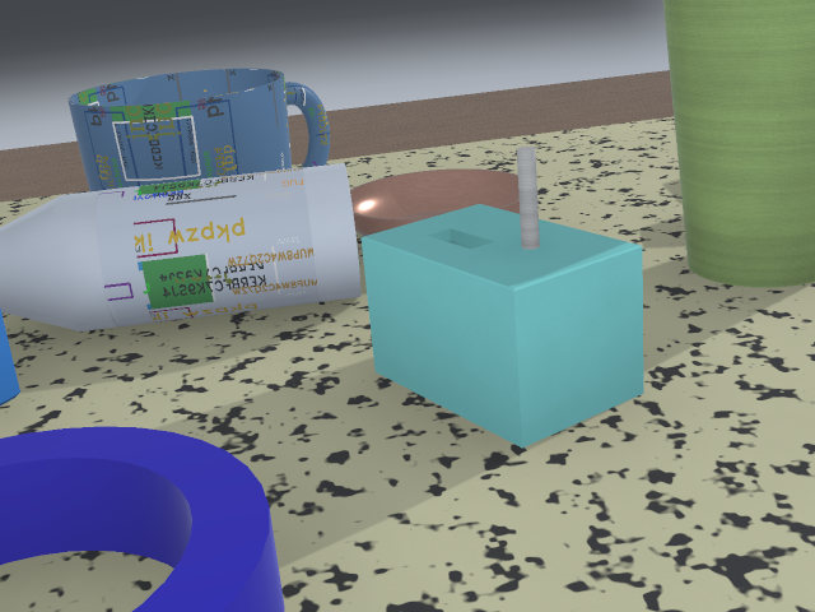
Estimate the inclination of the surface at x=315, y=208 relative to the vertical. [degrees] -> 38
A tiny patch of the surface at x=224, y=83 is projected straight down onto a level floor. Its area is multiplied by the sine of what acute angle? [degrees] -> 2
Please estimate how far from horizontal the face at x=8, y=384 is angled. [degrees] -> 90
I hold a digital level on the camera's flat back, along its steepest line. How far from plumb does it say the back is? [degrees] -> 20
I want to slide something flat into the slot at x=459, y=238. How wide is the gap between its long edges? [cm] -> 0.9
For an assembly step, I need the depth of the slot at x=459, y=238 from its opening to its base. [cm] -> 0.4
